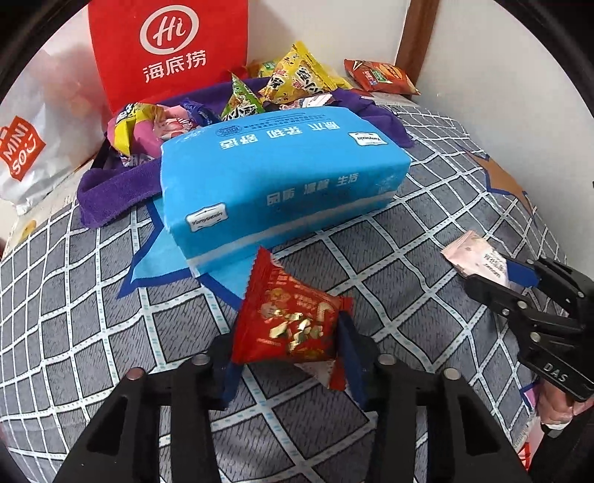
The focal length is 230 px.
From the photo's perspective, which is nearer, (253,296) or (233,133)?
(253,296)

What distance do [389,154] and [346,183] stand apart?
0.129 feet

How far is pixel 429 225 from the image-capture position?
6.70 inches

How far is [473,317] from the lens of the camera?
0.118 m

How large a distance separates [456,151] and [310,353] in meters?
0.360

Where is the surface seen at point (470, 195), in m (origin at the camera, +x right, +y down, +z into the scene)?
(0.207, -0.074, 0.200)

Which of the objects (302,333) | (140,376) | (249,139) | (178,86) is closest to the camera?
(140,376)

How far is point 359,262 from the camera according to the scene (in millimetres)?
148

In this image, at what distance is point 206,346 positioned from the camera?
11.4 centimetres

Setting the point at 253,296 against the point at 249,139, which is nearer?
the point at 253,296

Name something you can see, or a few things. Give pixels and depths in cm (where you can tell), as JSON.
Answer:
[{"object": "red snack packet", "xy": [290, 319], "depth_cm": 9.4}, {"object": "orange packet", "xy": [378, 75], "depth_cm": 36.4}, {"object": "red paper bag", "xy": [167, 51]}, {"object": "purple cloth", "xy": [111, 189], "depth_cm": 13.4}, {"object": "blue tissue pack", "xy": [281, 174], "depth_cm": 10.6}, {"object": "white bag", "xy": [29, 148]}]

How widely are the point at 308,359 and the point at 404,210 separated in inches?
5.75

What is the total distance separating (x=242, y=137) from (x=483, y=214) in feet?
0.827

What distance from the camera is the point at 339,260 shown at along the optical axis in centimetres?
14.8

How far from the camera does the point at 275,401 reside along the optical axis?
0.099m

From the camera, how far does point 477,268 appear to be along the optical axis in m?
0.123

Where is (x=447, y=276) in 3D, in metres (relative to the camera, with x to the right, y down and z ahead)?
(0.116, 0.014, 0.143)

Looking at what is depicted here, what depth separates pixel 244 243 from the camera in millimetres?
129
